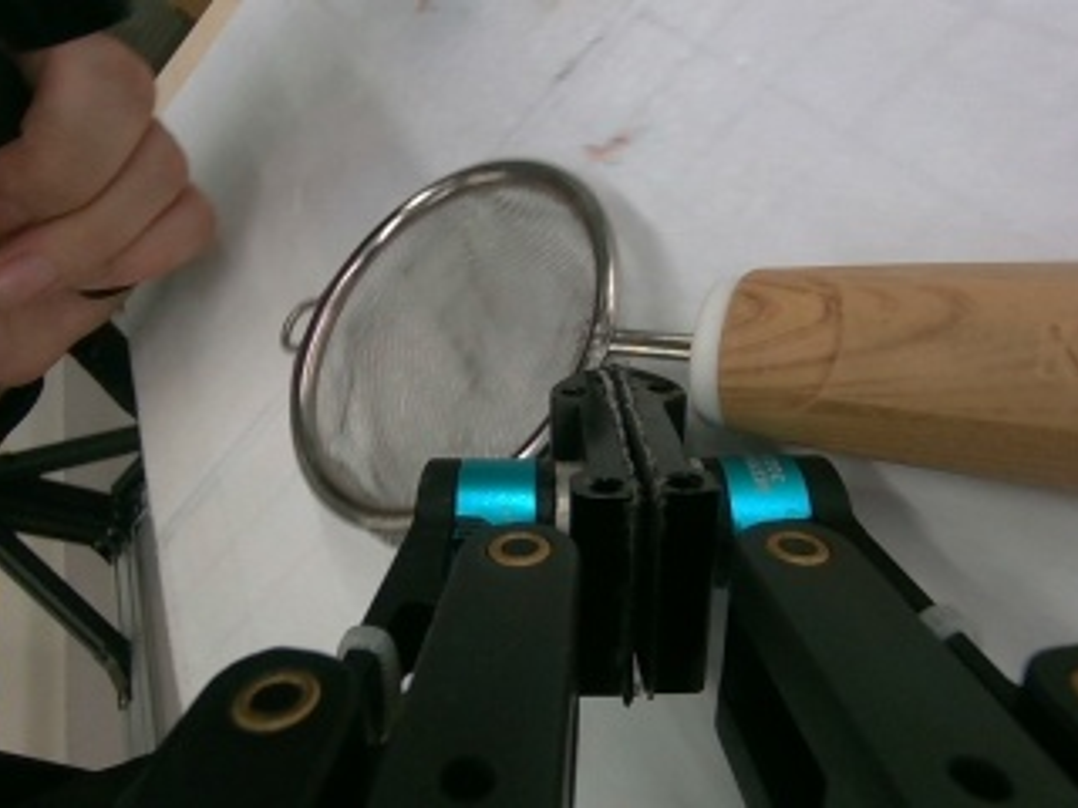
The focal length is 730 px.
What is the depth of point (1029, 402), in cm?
7.1
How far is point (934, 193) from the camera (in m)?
0.10
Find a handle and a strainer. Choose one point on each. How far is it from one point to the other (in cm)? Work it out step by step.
Handle: pixel (998, 382), depth ≈ 7.2 cm
Strainer: pixel (463, 338), depth ≈ 13.7 cm
Difference in the image plane ≈ 6.0 cm
Depth difference = 13.7 - 7.2 = 6.5 cm
Straight-line distance = √(difference in the image plane² + depth difference²) = √(6.0² + 6.5²) = 8.8 cm
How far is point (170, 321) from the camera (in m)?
0.23
